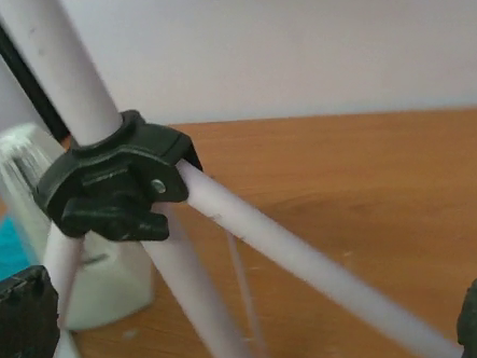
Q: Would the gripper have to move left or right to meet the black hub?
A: Left, judging by the image.
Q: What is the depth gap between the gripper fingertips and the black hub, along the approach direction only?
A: Something like 2.3 inches.
